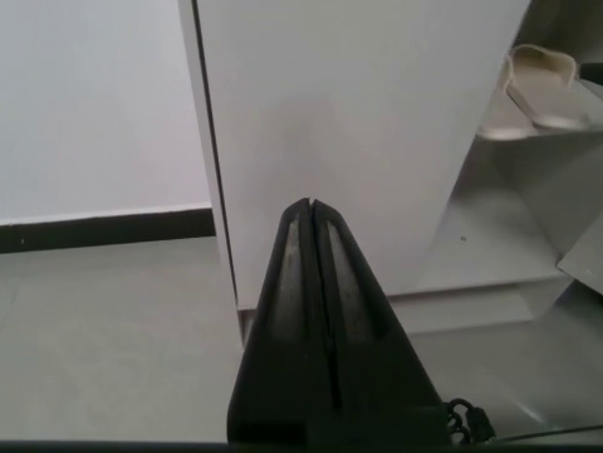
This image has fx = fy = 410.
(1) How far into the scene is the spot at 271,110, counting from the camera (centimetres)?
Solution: 28.9cm
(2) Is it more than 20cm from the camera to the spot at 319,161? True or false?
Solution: true
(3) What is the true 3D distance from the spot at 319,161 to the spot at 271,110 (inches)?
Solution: 2.5in
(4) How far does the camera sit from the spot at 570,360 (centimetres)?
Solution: 59.8cm
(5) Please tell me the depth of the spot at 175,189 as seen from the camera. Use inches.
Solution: 24.1in
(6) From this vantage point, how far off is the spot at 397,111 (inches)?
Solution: 12.2in
